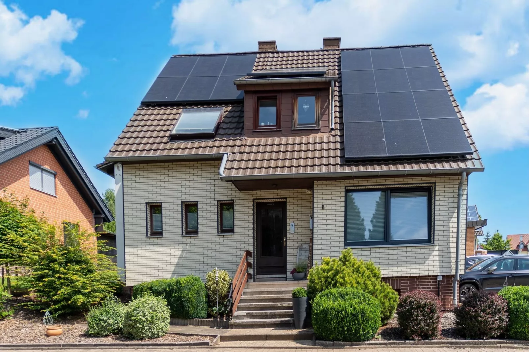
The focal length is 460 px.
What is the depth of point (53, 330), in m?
10.320
